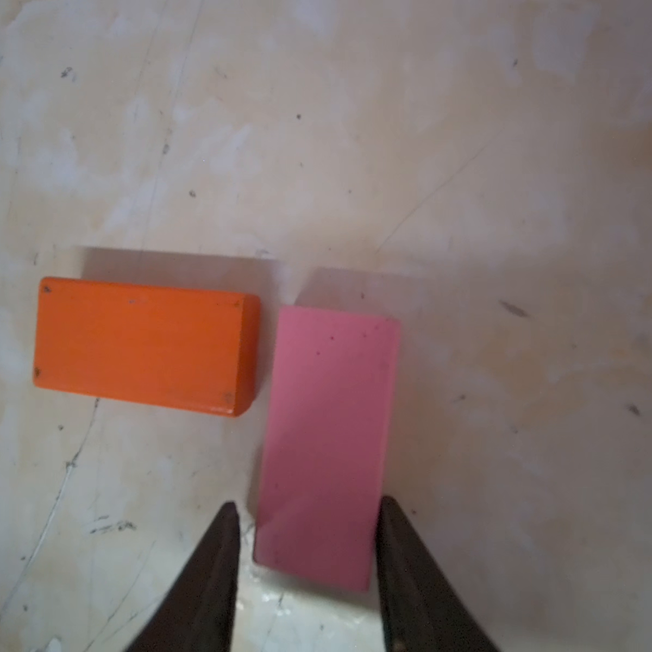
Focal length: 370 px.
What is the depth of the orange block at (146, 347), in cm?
9.2
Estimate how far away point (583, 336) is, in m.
0.089
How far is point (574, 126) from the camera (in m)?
0.090
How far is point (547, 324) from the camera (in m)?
0.091
